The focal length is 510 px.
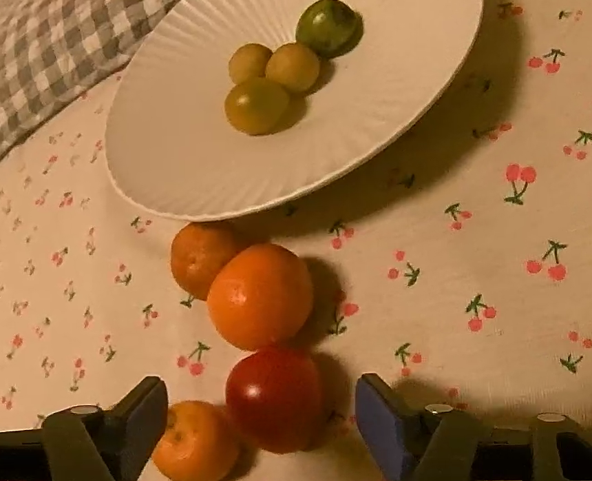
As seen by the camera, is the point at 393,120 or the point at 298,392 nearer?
the point at 298,392

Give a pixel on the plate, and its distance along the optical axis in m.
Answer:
(192, 171), 0.244 m

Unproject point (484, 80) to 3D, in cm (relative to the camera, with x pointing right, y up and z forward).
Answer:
(8.7, 7.3, 21.6)

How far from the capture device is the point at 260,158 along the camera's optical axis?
0.237 meters

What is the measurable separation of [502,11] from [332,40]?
0.300 ft

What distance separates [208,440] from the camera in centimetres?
17.6

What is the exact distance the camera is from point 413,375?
0.173 metres

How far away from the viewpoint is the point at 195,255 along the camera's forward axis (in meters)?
0.214

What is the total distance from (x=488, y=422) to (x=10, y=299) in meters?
0.316

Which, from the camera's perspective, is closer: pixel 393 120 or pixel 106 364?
pixel 393 120

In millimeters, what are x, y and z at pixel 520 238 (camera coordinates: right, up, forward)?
(82, 2, 176)

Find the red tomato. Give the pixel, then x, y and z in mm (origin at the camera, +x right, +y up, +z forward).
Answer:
[276, 395], at (-6, -51, 164)

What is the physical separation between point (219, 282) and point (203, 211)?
30 millimetres

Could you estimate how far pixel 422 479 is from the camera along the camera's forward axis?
0.231ft

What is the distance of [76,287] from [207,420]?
15.0 cm

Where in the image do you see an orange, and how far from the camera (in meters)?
(194, 444), 0.175 meters

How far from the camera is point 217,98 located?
0.286 meters

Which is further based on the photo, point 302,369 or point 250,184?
point 250,184

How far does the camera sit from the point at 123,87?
29.1 cm

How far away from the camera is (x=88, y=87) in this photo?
1.265ft
